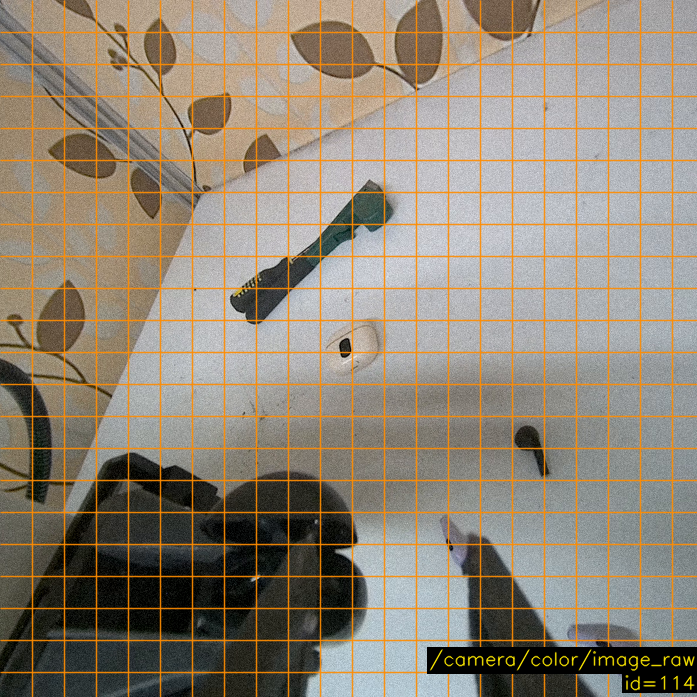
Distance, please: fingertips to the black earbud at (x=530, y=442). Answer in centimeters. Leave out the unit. 20
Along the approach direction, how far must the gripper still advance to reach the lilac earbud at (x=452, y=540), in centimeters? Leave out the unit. 11
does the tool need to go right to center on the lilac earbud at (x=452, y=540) yes
